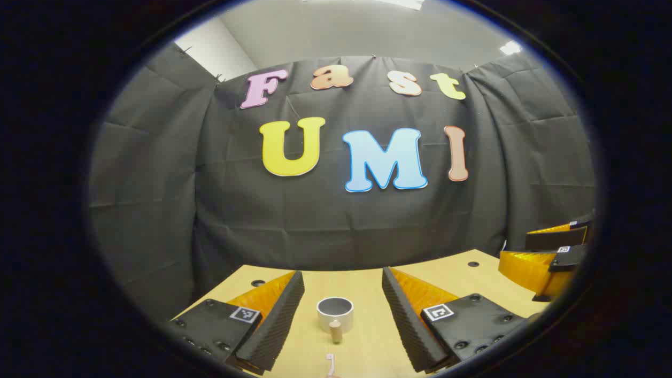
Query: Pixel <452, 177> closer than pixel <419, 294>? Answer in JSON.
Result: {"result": false}
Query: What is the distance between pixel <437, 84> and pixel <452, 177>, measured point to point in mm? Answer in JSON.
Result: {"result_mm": 621}
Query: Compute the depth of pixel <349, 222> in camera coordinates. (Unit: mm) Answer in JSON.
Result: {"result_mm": 668}
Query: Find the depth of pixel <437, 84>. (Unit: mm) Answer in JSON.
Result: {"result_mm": 663}
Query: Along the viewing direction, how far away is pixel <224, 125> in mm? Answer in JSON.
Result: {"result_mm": 713}
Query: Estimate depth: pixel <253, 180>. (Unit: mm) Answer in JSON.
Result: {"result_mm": 695}
